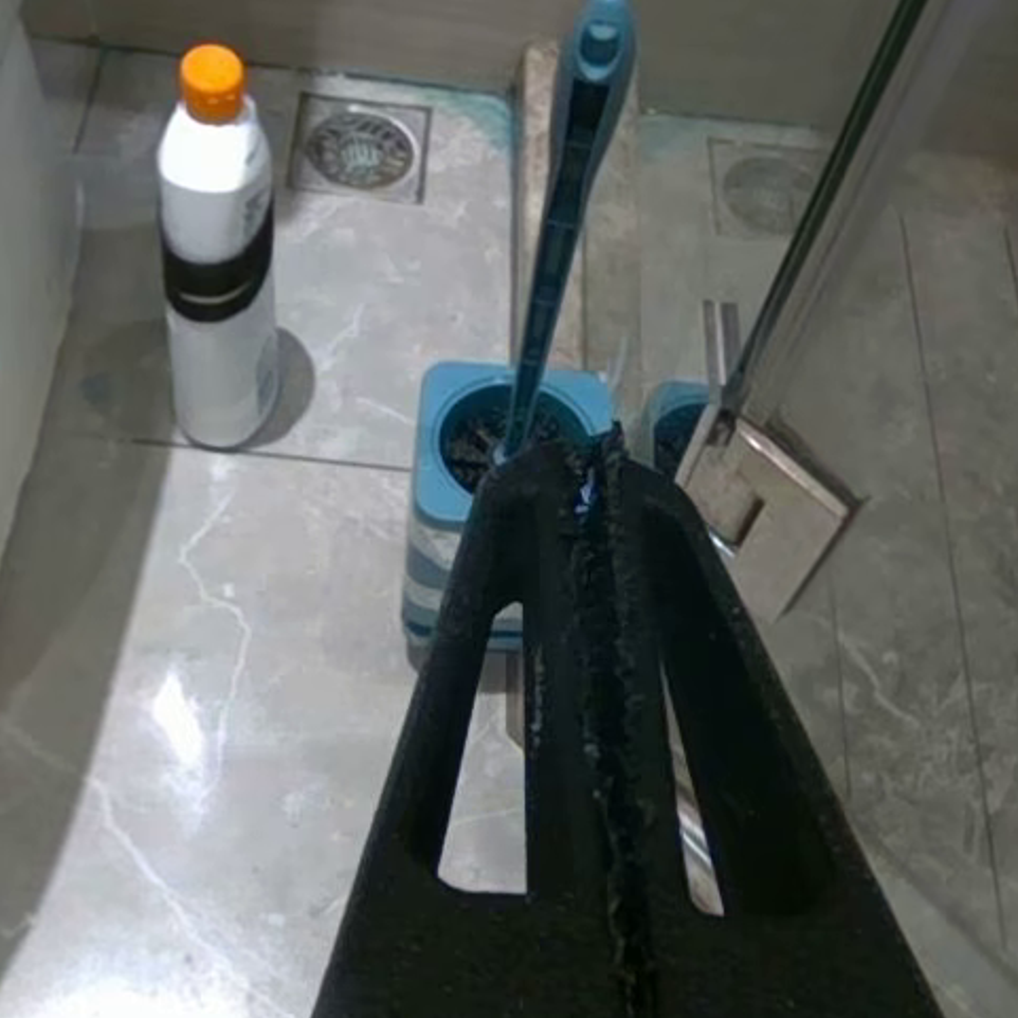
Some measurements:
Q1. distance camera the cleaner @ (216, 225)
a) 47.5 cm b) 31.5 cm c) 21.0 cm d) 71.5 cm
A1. d

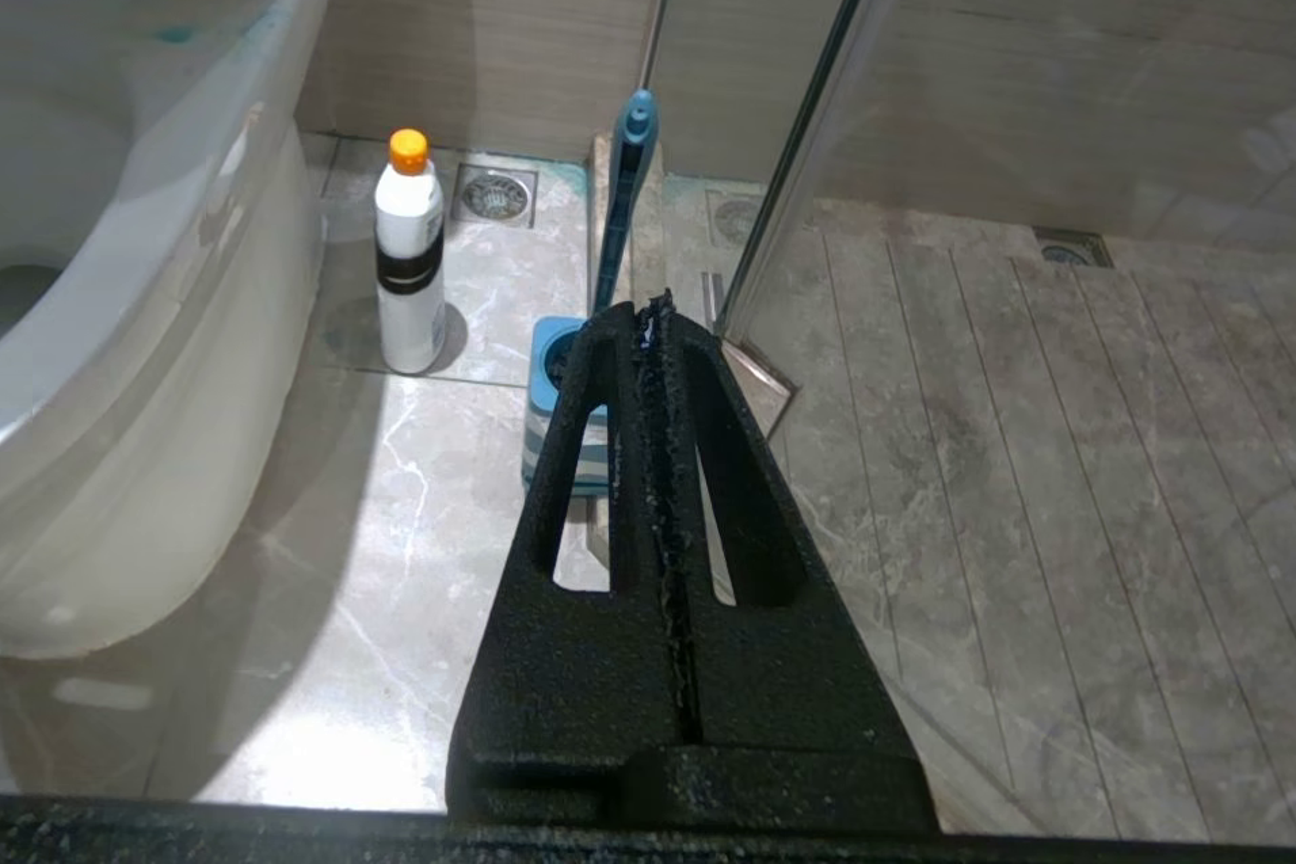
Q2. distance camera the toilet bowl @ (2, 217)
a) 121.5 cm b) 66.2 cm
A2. b

